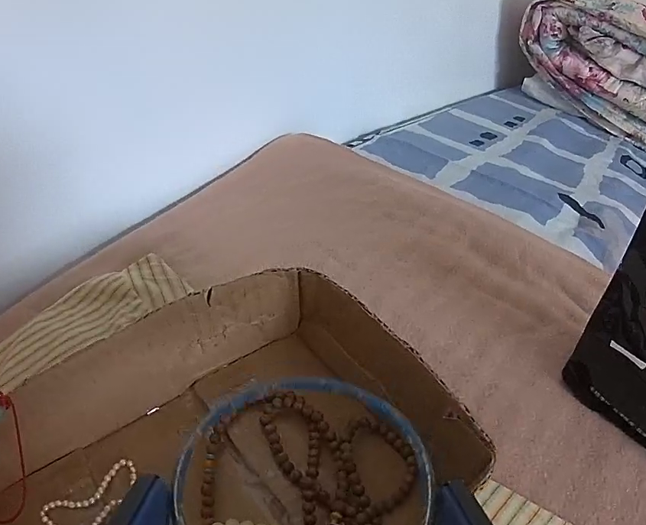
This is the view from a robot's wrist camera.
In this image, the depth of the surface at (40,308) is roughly 33.8 cm.
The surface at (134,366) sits 24.4 cm from the camera.
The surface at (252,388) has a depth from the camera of 26.2 cm.
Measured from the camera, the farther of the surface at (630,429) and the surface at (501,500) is the surface at (630,429).
